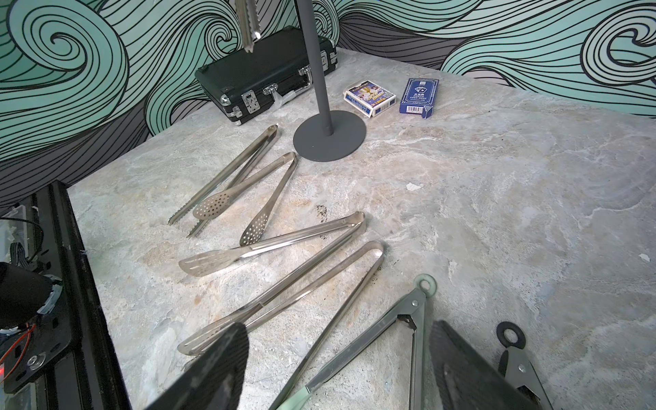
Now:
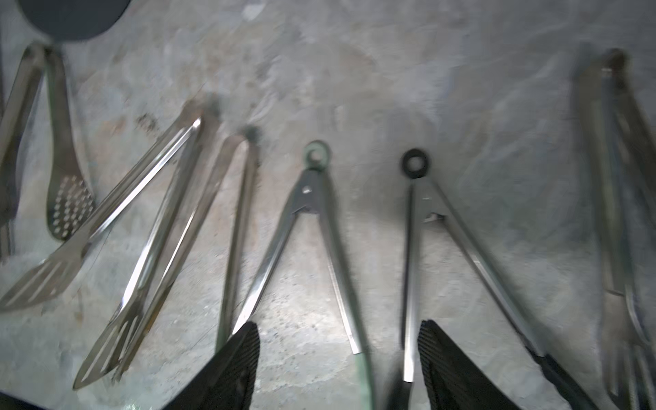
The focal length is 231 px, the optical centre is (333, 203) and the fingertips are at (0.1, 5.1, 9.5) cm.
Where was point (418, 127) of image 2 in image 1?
[517, 308]
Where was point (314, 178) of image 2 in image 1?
[422, 299]
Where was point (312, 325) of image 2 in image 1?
out of view
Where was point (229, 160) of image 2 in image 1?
[360, 255]
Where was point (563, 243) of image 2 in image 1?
out of view
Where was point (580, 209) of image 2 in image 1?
out of view
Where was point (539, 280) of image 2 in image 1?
out of view
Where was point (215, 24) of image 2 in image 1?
[387, 183]
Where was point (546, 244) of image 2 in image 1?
out of view
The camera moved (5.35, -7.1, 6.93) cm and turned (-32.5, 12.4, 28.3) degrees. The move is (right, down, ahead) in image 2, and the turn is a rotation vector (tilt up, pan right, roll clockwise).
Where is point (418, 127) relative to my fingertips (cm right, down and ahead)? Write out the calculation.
Same point in image 1: (517, 308)
Lens distortion: small, but non-square pixels can throw off triangulation
Estimated depth ≈ 19.7 cm
Right of the camera ≈ 7.2 cm
Down from the camera ≈ -6.0 cm
Offset = (right, down, depth) - fingertips = (7.2, -6.0, 19.7) - (0.1, 5.1, 9.5) = (7.1, -11.1, 10.2) cm
Would closing now pinch that exact spot? no
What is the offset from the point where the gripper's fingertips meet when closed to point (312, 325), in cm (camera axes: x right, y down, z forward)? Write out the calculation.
Same point in image 1: out of view, so can't triangulate
Estimated depth ≈ 20.3 cm
Right of the camera ≈ -1.9 cm
Down from the camera ≈ 10.0 cm
Offset = (right, down, depth) - fingertips = (-1.9, 10.0, 20.3) - (0.1, 5.1, 9.5) = (-2.0, 4.9, 10.8) cm
Would closing now pinch that exact spot? no
